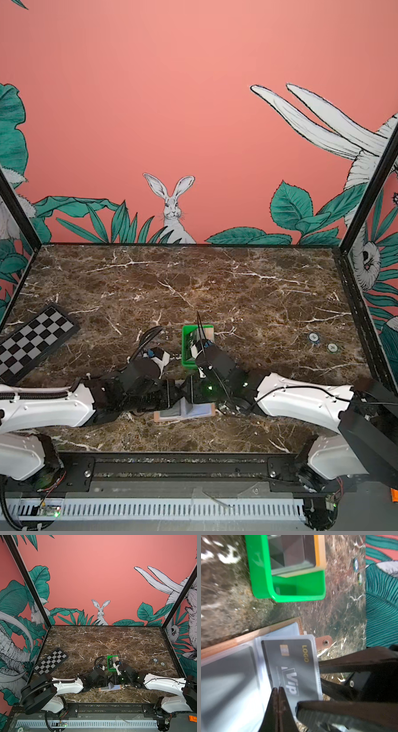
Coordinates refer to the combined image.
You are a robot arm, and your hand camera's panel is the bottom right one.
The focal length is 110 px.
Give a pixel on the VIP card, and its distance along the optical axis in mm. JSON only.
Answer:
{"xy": [289, 668], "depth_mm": 107}

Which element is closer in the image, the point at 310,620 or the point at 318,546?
the point at 318,546

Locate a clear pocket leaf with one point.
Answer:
(314, 654)

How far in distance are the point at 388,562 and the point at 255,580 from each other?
2.062 ft

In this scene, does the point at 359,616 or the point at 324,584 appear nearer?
the point at 324,584

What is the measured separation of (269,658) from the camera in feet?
0.385

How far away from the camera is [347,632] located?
0.359m

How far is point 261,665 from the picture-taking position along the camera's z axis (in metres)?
0.113

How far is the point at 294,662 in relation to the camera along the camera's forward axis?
0.103 meters

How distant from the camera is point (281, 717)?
0.064 meters

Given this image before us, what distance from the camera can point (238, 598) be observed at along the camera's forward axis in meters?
0.100

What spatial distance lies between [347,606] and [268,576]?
0.316m

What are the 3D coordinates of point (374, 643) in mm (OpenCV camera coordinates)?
(344, 45, 610)

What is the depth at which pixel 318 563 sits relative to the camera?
0.131 meters

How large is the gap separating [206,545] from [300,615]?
0.135 meters

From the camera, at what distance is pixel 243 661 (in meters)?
0.097

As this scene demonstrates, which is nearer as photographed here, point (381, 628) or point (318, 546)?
point (318, 546)

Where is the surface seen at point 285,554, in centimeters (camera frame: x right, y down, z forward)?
(-1.4, -7.1, 10.4)

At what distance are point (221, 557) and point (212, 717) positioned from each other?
0.128 meters
